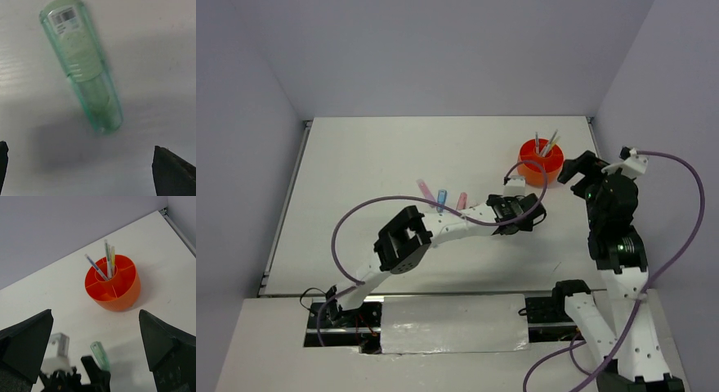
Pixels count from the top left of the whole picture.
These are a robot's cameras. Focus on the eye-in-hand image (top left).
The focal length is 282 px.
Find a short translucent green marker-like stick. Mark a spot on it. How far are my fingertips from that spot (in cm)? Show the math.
Where the fingertips would meet: pixel (77, 151), depth ≈ 14.9 cm
Short translucent green marker-like stick: pixel (81, 63), depth ≈ 17.2 cm
Forward = object depth − fingertip depth = 17.2 − 14.9 = 2.3 cm
Right of the fingertips ≈ 0.1 cm
Down from the fingertips ≈ -5.1 cm
Distance = √(forward² + right² + down²) = √(2.3² + 0.1² + (-5.1)²) = 5.6 cm
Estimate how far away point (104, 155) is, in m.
0.19
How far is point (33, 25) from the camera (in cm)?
16.9
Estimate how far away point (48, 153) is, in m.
0.18
